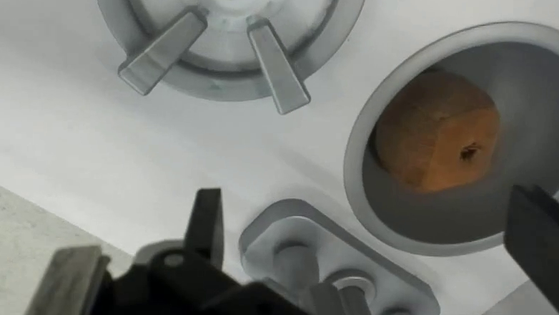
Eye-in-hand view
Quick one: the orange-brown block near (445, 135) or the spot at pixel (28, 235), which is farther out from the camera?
The spot at pixel (28, 235).

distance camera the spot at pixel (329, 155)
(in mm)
335 millimeters.

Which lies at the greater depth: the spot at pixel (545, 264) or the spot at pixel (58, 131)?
The spot at pixel (58, 131).

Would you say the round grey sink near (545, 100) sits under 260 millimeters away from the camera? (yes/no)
No.

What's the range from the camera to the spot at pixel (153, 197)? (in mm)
336 millimeters.

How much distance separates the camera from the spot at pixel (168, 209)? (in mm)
342 millimeters.

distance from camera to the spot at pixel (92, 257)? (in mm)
113 millimeters.

